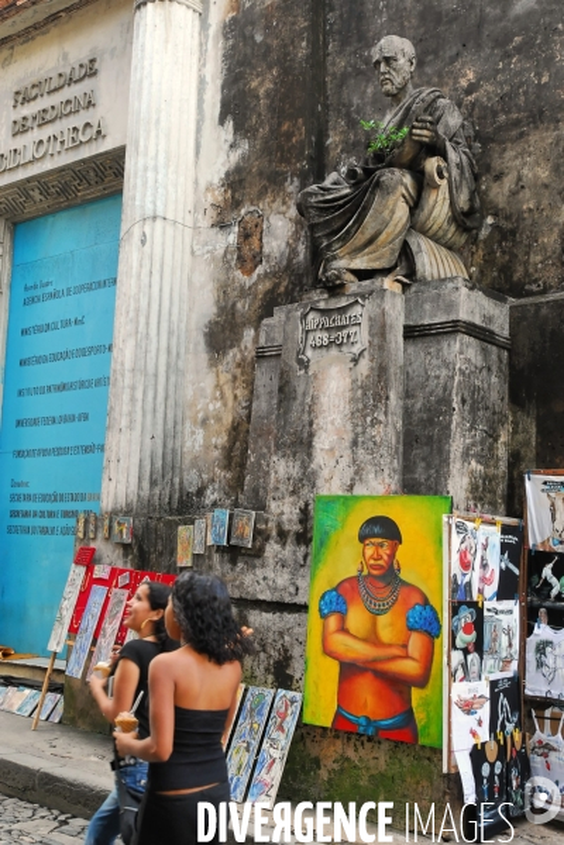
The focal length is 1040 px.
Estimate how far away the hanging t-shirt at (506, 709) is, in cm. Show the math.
Edges: (505, 675), (505, 736)
Real size ≈ 32.8 cm
Size in pixels = 736 - 675 = 61 px
Depth = focal length * real size / size in pixels = 1040 * 32.8 / 61 = 559.2 cm
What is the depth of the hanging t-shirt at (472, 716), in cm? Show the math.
Edges: (468, 681), (469, 749)
Real size ≈ 34.6 cm
Size in pixels = sqrt((469 - 468)^2 + (749 - 681)^2) = 68 px
Depth = focal length * real size / size in pixels = 1040 * 34.6 / 68 = 529.2 cm
